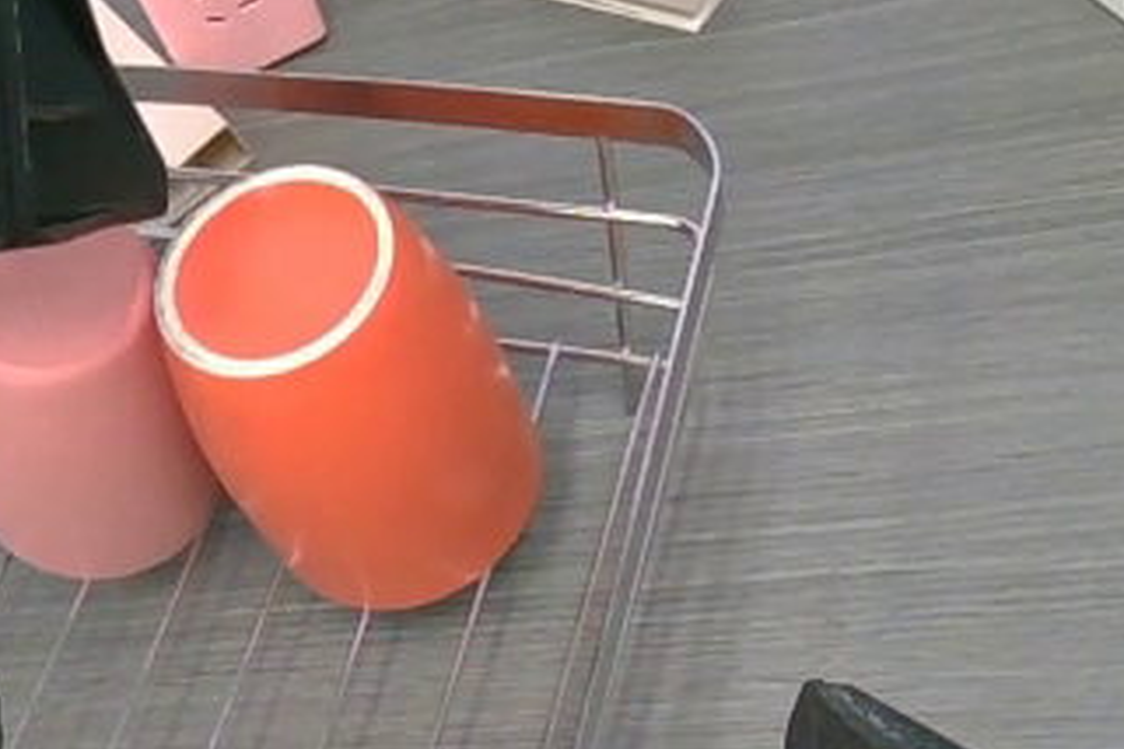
If the pink cup @ [92, 484] were turned to face away from the orange cup @ [355, 407], which way would it face in the image, right or left?
left
Suppose each object is pasted where the other one was. Is the orange cup @ [355, 407] now to the left or right of the pink cup @ [92, 484]?
left
